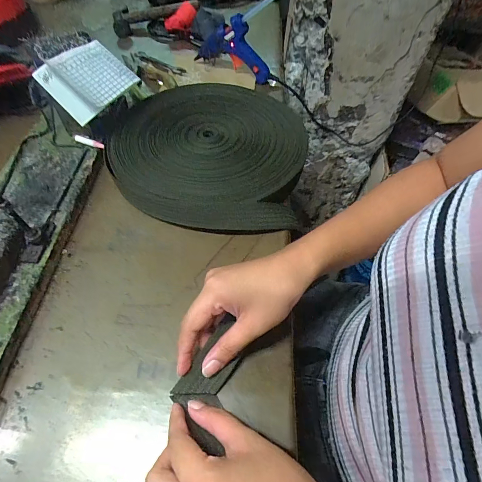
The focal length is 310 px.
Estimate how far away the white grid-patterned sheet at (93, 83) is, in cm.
38.5
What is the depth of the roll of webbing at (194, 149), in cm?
41.3
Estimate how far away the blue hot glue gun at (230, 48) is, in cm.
55.2
